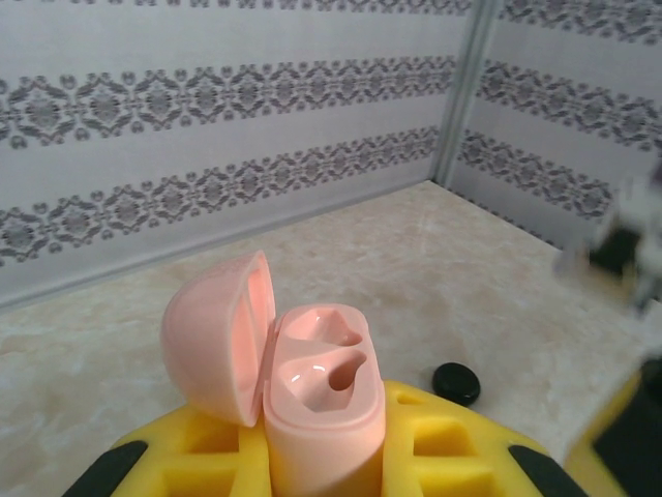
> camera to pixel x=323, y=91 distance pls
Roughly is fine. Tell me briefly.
Somewhere near 622 mm.
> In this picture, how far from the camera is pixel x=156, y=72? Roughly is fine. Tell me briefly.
466 mm.
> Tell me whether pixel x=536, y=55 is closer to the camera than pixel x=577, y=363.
No
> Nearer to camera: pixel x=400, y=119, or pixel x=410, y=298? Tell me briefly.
That would be pixel x=410, y=298.
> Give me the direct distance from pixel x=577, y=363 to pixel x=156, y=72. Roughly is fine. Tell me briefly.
I get 597 mm.
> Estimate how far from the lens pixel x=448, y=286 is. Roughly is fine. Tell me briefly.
Pixel x=448, y=286 sits about 571 mm away.
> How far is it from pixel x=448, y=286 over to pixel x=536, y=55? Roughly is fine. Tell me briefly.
roughly 438 mm
